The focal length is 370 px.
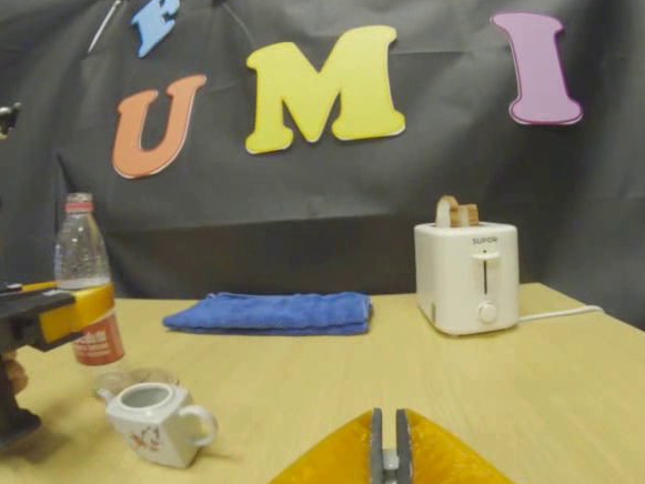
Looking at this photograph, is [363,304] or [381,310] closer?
[363,304]

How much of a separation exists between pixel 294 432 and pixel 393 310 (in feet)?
1.28

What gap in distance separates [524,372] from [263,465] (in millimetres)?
289

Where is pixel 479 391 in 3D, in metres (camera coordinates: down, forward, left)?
(0.170, 0.298, -0.150)

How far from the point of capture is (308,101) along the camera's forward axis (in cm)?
74.5

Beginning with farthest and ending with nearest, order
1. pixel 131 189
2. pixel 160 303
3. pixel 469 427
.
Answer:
pixel 131 189
pixel 160 303
pixel 469 427

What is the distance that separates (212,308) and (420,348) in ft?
1.30

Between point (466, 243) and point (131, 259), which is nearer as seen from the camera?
point (466, 243)

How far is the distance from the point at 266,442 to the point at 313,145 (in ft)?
2.13

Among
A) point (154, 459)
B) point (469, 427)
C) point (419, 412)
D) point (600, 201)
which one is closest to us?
point (154, 459)

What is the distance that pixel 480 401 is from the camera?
280mm

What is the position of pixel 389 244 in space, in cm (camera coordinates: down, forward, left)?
(0.6, 70.8, -13.4)

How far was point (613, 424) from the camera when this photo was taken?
17.9 cm

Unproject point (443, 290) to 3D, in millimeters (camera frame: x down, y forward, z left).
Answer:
(76, 463, -165)

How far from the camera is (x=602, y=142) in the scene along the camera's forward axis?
1.717 feet

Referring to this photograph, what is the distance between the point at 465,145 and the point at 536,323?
406 mm

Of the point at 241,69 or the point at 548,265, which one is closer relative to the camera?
the point at 548,265

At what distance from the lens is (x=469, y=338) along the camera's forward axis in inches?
17.57

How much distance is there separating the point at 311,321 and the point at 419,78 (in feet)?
1.92

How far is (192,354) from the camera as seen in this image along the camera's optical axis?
47.0 centimetres

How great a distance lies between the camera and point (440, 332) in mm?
488

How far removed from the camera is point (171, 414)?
0.21m

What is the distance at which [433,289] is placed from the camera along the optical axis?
0.50m
